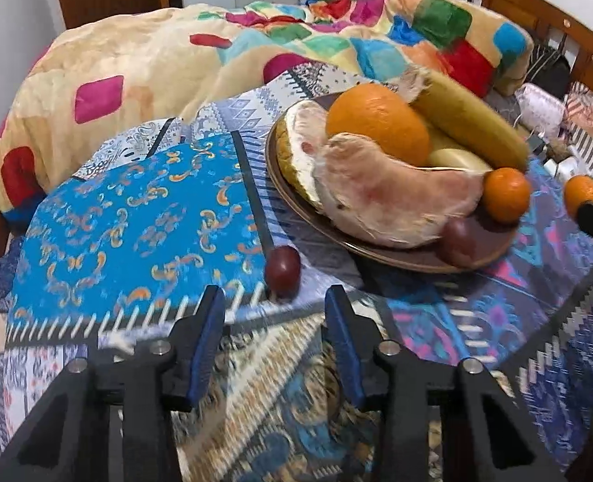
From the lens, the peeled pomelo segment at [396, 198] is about 13.3 centimeters away.
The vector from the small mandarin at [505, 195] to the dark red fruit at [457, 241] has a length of 5.7 centimeters.
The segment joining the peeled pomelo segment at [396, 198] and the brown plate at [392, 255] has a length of 2.8 centimeters.
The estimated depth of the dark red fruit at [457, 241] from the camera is 12.8 centimeters.
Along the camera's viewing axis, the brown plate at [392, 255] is 13.5 centimeters out.
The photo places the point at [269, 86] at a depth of 33.8 centimeters.
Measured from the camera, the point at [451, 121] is 15.3 centimeters away.
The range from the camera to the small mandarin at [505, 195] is 14.1 centimeters.
